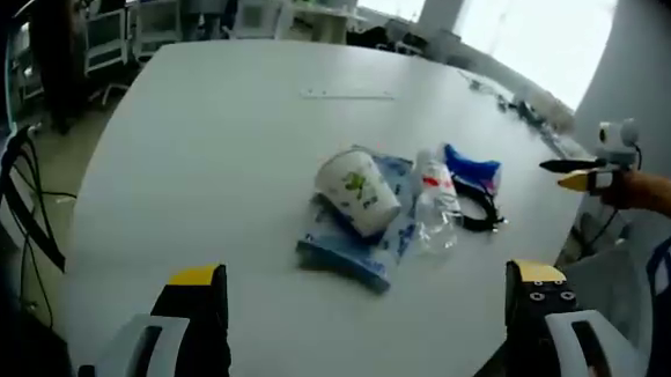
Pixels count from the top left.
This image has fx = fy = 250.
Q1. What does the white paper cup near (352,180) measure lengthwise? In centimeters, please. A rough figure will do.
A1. approximately 9 cm

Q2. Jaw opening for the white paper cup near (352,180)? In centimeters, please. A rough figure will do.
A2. approximately 6 cm

